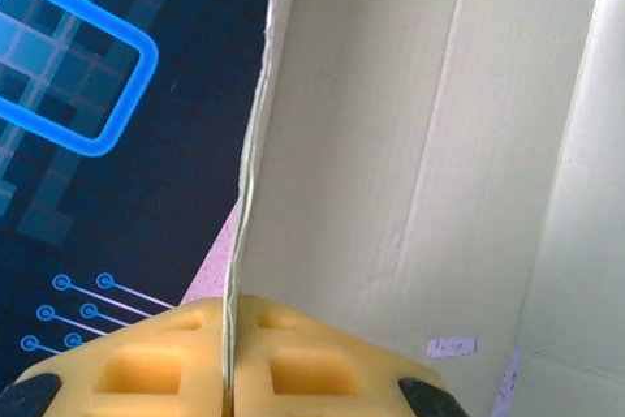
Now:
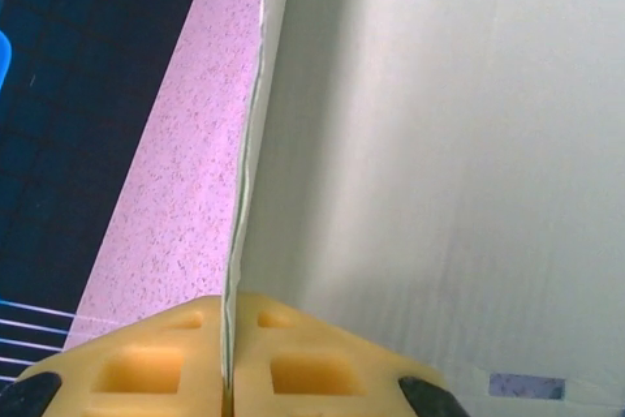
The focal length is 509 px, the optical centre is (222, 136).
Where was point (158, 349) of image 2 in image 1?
on the gripper
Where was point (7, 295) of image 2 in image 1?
[120, 279]
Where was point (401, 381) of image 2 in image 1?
on the gripper
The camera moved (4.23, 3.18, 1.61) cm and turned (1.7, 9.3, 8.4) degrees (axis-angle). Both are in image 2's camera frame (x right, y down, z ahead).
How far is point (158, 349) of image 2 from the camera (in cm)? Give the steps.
Same point in image 1: it moves with the camera, so can't triangulate
Depth by eye ≈ 7.0 cm
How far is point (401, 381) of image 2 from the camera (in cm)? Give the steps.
Same point in image 1: it moves with the camera, so can't triangulate
Depth by eye ≈ 6.2 cm
